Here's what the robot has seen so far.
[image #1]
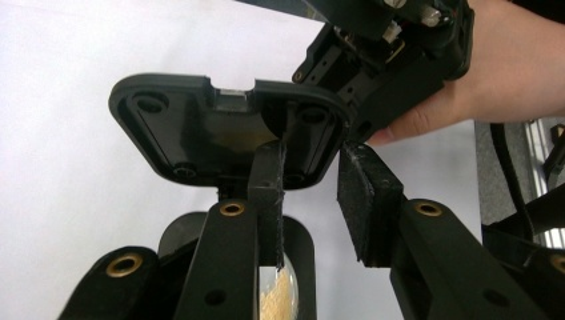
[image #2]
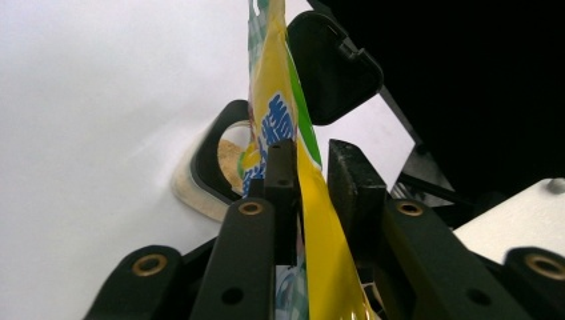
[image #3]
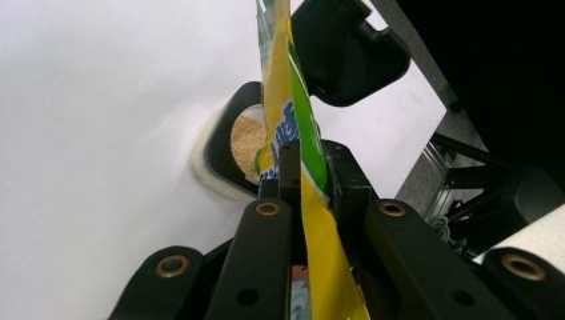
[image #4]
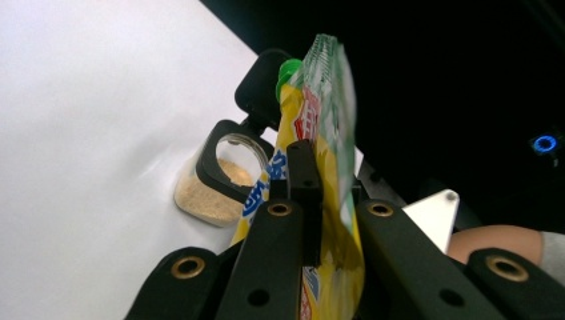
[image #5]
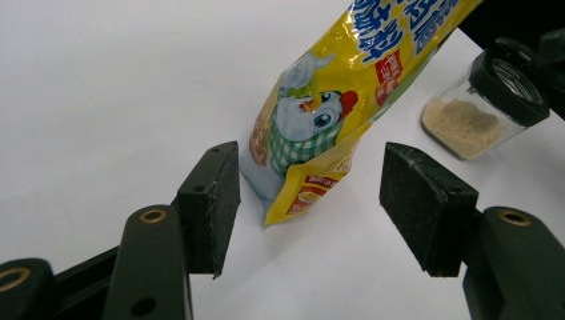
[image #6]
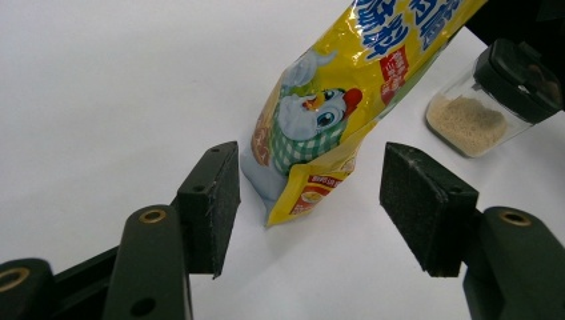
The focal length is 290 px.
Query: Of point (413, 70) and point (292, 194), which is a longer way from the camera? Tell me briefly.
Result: That would be point (292, 194).
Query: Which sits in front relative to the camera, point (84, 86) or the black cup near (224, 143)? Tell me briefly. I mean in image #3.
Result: The black cup near (224, 143).
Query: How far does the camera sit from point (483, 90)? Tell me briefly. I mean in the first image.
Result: It's roughly 147 mm from the lens.
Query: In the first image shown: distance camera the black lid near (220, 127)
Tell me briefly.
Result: Maybe 87 mm.
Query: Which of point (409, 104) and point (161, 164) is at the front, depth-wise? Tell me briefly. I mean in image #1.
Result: It's point (161, 164).
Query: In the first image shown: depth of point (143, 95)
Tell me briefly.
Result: Approximately 76 mm.
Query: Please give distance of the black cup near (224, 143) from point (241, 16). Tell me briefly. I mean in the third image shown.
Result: Around 173 mm.
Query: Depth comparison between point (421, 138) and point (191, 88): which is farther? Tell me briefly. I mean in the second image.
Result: That's point (421, 138).
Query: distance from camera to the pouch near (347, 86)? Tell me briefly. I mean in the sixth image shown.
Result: Approximately 135 mm.
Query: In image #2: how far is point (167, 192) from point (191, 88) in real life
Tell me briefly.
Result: Close to 106 mm.
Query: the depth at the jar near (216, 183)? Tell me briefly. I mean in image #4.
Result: 247 mm, roughly.
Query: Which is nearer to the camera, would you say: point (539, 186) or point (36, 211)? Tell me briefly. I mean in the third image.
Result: Point (36, 211) is closer to the camera.
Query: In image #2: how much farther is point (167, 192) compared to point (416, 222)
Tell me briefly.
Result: 180 mm more distance.
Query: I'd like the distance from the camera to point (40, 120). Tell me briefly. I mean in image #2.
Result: 215 mm.
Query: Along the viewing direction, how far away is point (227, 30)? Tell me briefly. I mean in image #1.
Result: Close to 302 mm.
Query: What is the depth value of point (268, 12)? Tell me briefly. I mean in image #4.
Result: 1137 mm or so.
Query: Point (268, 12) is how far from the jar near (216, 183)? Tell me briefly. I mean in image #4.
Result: Looks like 1073 mm.
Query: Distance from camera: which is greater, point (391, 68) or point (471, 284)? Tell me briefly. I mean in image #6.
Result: Point (391, 68) is deeper.
